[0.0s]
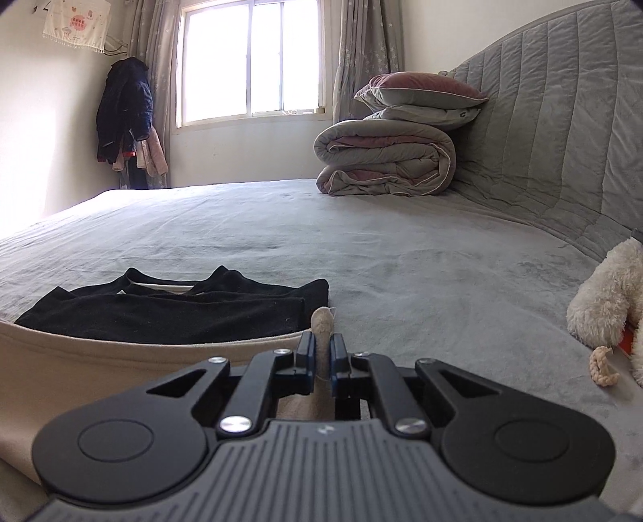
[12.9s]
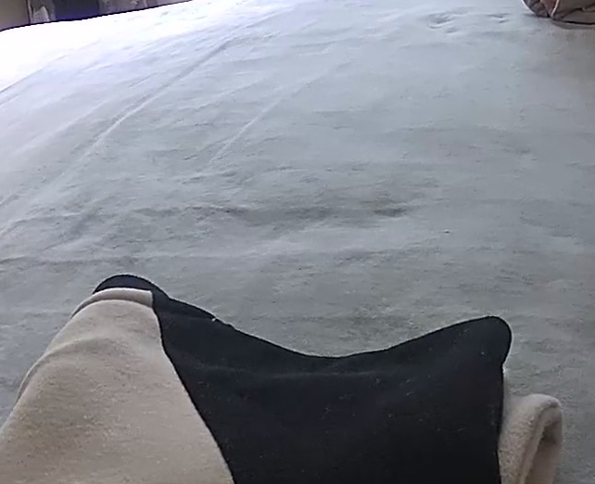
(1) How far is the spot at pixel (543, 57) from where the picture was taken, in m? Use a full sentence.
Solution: Relative to the camera, the spot at pixel (543, 57) sits at a depth of 0.663 meters.
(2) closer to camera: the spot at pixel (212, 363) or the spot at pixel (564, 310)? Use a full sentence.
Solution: In this photo, of the spot at pixel (212, 363) and the spot at pixel (564, 310), the one closer to the camera is the spot at pixel (212, 363).
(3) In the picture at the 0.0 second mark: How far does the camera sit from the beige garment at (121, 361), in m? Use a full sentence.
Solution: Seen from the camera, the beige garment at (121, 361) lies at a depth of 0.174 meters.
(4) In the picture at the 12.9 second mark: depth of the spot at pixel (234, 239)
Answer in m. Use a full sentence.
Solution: The estimated depth of the spot at pixel (234, 239) from the camera is 0.421 meters.
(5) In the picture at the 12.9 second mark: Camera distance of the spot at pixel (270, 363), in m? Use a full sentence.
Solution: The scene depth at the spot at pixel (270, 363) is 0.234 meters.
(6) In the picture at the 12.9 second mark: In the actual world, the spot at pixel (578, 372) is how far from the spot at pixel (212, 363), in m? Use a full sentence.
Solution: The spot at pixel (578, 372) and the spot at pixel (212, 363) are 0.144 meters apart.
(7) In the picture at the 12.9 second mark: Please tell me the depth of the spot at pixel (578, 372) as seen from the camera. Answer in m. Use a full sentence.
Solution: From where the picture was taken, the spot at pixel (578, 372) is about 0.258 meters away.
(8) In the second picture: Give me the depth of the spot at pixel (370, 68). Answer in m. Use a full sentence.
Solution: From the lens, the spot at pixel (370, 68) is about 0.715 meters away.
